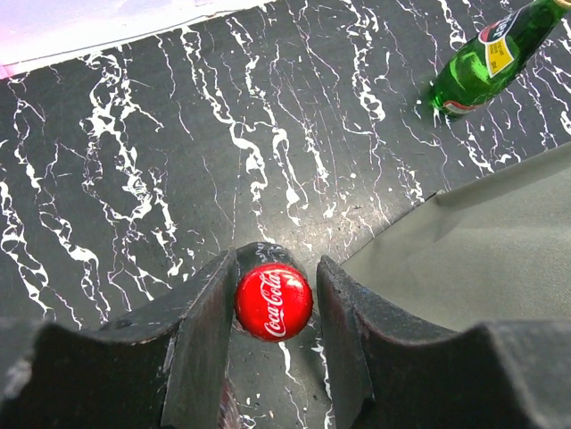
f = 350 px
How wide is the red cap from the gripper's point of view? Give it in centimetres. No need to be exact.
Around 3 cm across.
